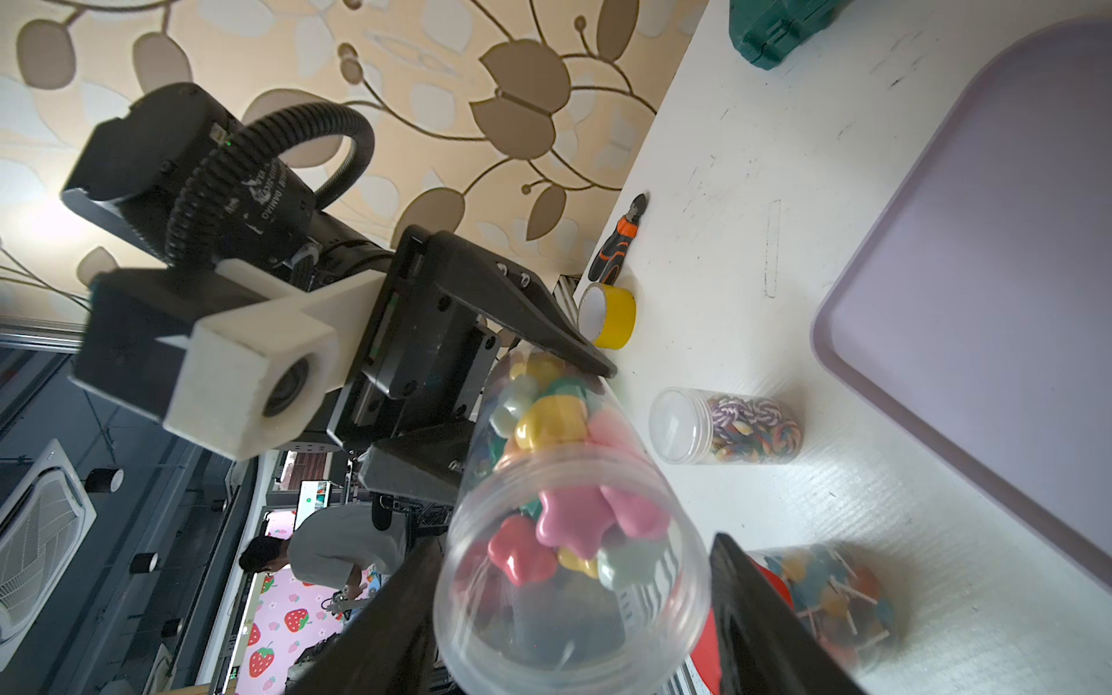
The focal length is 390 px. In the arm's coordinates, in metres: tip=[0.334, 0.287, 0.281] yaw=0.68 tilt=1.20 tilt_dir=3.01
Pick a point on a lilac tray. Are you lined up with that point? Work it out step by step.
Lilac tray: at (963, 326)
Spot straight below the gripper: (574, 561)
Offset right in the picture: about 0.012 m
Offset up in the picture: about 0.098 m
Picture right, in the arm's axes = (cos(yaw), sin(yaw)) = (cos(0.68), sin(0.68)) = (0.778, 0.629)
Picture up, in the arm's axes = (-sin(yaw), cos(yaw)) = (-0.629, 0.778)
Move = offset right * picture right + offset up * picture up = 0.012 * (0.778, 0.629) + 0.098 * (-0.629, 0.778) = (-0.052, 0.084) m
New position = tip + move = (0.334, 0.287) + (-0.052, 0.084) = (0.282, 0.371) m
Length of the move = sqrt((-0.052)^2 + 0.084^2) = 0.099 m
Lined up (within 0.02 m)? 0.099 >= 0.02, so no
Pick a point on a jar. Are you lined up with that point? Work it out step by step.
Jar: at (704, 425)
Spot straight below the gripper: (574, 561)
Offset right in the picture: about -0.104 m (measured parallel to the ground, though from here the point appears right of the landing spot)
Offset up in the picture: about 0.045 m
Picture right, in the arm's axes = (cos(yaw), sin(yaw)) = (cos(0.68), sin(0.68)) = (0.778, 0.629)
Picture up, in the arm's axes = (-sin(yaw), cos(yaw)) = (-0.629, 0.778)
Move = offset right * picture right + offset up * picture up = -0.104 * (0.778, 0.629) + 0.045 * (-0.629, 0.778) = (-0.109, -0.030) m
New position = tip + move = (0.334, 0.287) + (-0.109, -0.030) = (0.225, 0.257) m
Length of the move = sqrt((-0.109)^2 + (-0.030)^2) = 0.113 m
Lined up (within 0.02 m)? 0.113 >= 0.02, so no
